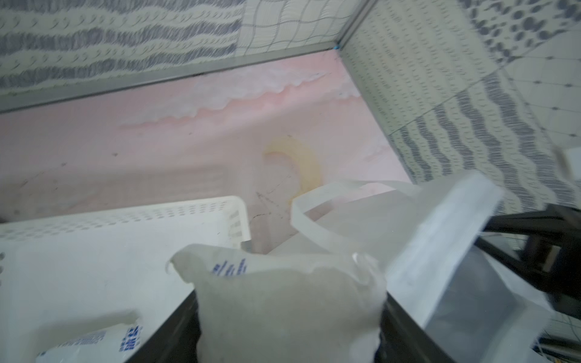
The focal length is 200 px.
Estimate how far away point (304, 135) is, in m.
0.516
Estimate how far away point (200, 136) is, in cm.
40.8
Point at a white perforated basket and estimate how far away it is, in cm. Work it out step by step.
Pixel: (85, 277)
Opposite edges: (113, 210), (128, 322)
Span in the image = sqrt((128 - 113)^2 + (322 - 210)^2) = 113 px
Real span: about 15.1 cm
Depth = focal length * real span / span in the image = 200 * 15.1 / 113 = 26.7 cm
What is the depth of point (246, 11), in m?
0.402
